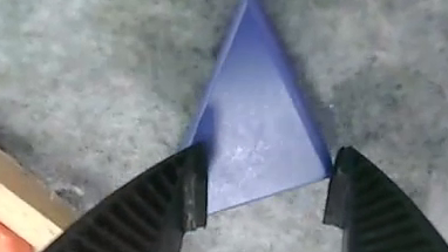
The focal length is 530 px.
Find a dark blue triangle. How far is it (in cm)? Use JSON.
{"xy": [257, 129], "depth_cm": 11.6}
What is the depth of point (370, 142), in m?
0.126
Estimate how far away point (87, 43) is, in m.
0.118
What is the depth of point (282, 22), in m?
0.113
